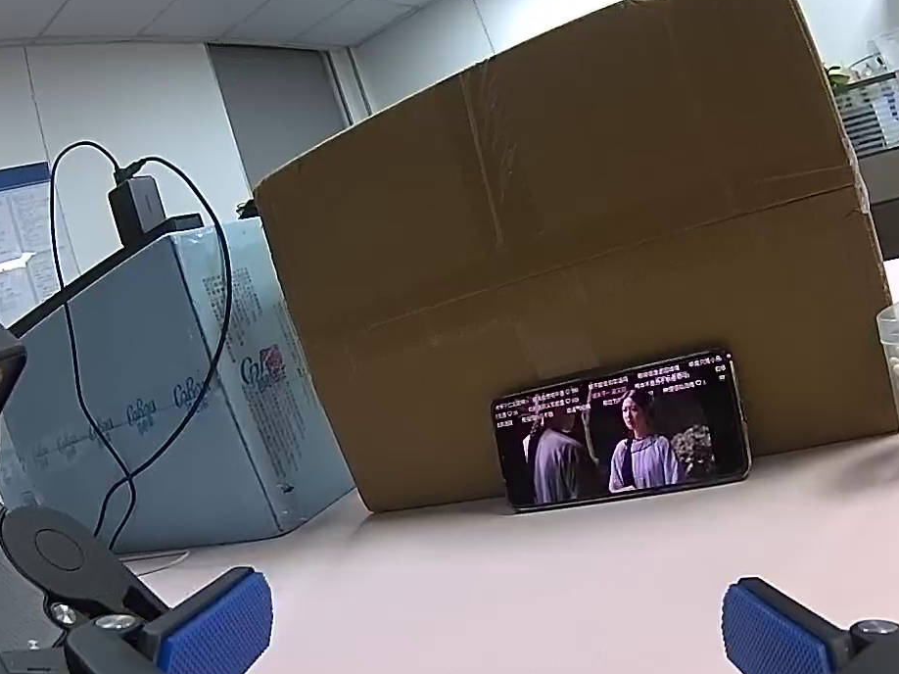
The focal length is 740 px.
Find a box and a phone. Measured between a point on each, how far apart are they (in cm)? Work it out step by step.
Box: at (641, 181), depth ~ 39.6 cm
Phone: at (663, 424), depth ~ 41.7 cm
Gap across the image ~ 13.8 cm
Depth gap = 41.7 - 39.6 = 2.1 cm
Total distance = sqrt(gap across the image**2 + depth gap**2) = sqrt(13.8**2 + 2.1**2) = 14.0 cm
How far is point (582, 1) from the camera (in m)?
3.721
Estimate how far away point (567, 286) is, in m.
0.438
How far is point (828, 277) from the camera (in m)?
0.363
